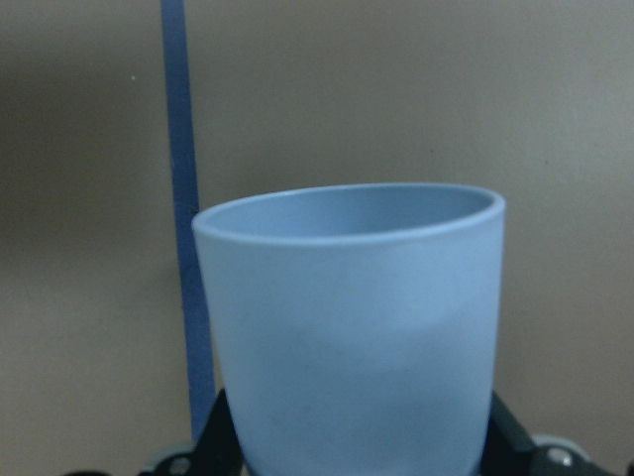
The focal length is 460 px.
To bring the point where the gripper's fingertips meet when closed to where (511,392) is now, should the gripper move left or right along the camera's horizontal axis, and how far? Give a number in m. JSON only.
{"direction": "right", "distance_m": 0.068}

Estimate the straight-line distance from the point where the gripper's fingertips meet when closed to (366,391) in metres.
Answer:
0.06

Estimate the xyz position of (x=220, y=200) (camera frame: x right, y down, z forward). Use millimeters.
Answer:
(-41, -16, 191)

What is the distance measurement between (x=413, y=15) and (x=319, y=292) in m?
0.17

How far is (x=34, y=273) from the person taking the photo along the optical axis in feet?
0.59

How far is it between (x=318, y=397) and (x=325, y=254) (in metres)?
0.03

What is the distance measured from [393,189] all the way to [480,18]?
0.347ft

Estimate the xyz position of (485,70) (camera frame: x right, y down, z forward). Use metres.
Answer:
(0.076, -0.077, 0.210)

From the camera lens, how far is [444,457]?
0.380ft

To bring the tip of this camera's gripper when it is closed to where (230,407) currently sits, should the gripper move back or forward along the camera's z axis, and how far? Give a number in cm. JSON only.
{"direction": "back", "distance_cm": 2.8}

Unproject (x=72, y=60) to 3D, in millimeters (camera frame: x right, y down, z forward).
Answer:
(-104, -76, 195)

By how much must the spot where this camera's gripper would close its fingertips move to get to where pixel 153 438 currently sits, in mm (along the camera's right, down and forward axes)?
(-76, 19, 16)

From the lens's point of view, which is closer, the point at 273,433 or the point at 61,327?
the point at 273,433

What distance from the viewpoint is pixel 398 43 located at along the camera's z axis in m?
0.21

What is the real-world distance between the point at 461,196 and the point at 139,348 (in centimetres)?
13.8

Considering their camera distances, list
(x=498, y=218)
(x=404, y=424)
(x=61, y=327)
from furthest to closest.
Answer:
(x=61, y=327), (x=498, y=218), (x=404, y=424)

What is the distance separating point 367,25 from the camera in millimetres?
208

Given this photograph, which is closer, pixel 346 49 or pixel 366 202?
pixel 366 202

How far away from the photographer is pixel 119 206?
0.19m

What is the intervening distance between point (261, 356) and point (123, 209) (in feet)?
0.36

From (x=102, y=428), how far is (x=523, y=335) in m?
0.17

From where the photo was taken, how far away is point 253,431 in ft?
0.38

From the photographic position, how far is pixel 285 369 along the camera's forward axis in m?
0.10

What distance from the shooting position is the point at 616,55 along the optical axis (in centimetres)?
21.7

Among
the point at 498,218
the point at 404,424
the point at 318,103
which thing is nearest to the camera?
the point at 404,424

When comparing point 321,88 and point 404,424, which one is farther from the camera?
point 321,88

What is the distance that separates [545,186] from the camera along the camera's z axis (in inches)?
8.05
